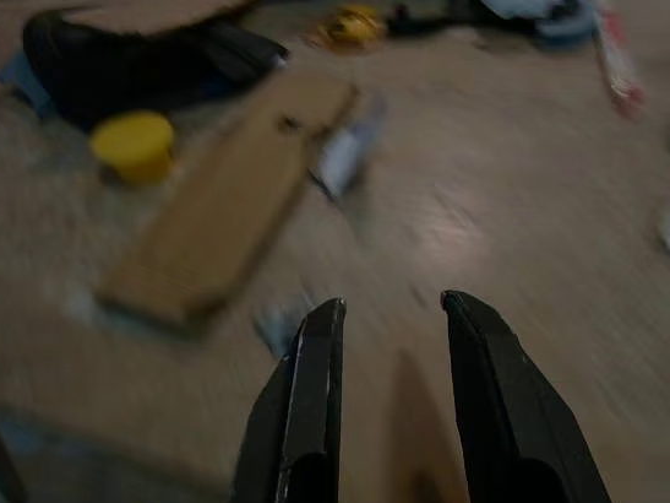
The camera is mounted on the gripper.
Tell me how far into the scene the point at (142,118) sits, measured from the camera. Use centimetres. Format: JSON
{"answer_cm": 21.8}
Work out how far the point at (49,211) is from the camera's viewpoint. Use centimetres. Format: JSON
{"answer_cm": 20.4}
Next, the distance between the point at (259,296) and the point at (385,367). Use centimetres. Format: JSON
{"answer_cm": 4.9}
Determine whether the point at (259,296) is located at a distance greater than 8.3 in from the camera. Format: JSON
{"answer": false}
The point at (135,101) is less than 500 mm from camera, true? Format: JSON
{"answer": true}
